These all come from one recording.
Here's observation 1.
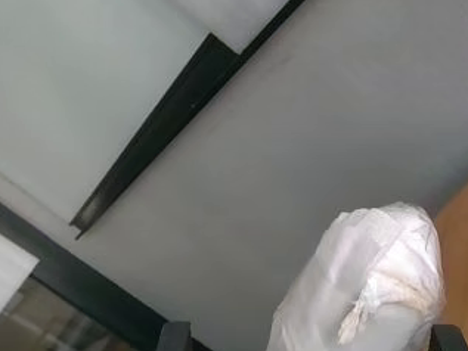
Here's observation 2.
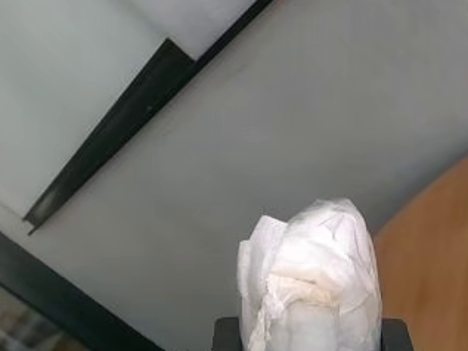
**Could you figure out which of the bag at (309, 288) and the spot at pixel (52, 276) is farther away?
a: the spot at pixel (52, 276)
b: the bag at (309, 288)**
a

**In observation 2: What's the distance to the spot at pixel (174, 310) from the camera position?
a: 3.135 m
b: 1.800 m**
b

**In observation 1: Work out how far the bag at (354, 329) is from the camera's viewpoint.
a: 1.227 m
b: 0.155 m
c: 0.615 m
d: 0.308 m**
b

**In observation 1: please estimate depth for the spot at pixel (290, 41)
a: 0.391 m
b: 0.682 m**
b

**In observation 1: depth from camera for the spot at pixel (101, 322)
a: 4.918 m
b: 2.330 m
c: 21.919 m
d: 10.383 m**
b

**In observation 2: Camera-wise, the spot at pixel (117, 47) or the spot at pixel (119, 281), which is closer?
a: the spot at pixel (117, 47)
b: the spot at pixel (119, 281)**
a

